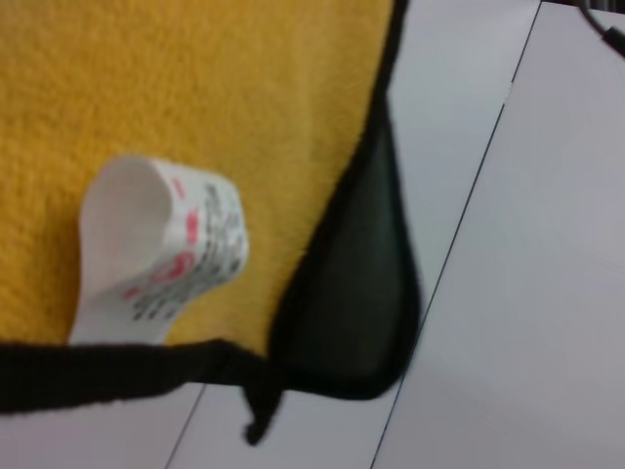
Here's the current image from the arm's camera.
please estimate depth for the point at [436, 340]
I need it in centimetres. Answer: Looks like 78.6 centimetres.
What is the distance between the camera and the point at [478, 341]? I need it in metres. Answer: The depth is 0.786 metres.
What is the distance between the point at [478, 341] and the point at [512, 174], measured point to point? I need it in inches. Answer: ~9.8 inches
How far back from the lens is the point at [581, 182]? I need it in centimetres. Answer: I'd say 85.4 centimetres.
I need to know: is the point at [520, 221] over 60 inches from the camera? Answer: No.
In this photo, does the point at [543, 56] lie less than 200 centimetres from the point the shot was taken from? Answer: Yes.
